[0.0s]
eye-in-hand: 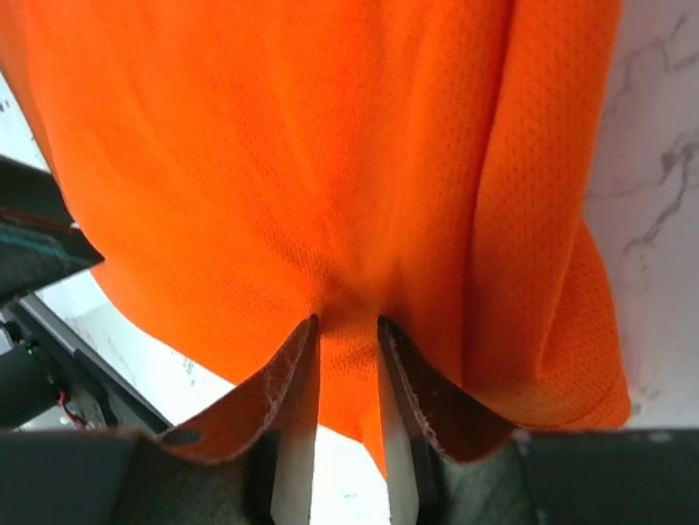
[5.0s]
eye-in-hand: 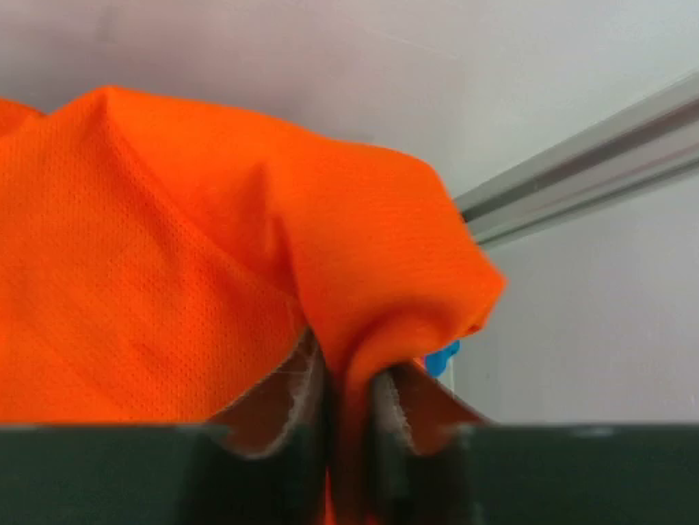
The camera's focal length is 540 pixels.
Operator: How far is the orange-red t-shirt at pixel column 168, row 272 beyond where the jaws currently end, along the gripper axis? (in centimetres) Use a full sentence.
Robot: The orange-red t-shirt at pixel column 168, row 272 lies ahead of the gripper tips, along the gripper axis, by 2.3 cm.
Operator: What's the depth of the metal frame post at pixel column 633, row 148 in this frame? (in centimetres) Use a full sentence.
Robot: In this image, the depth of the metal frame post at pixel column 633, row 148 is roughly 24.1 cm.
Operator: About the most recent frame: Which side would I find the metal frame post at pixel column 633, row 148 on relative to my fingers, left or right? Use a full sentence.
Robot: To center on the metal frame post at pixel column 633, row 148, the arm must translate right.
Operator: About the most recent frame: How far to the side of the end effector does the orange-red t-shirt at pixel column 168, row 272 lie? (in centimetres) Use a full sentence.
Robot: Seen from the wrist camera, the orange-red t-shirt at pixel column 168, row 272 is offset from the fingertips by 5.6 cm to the left.
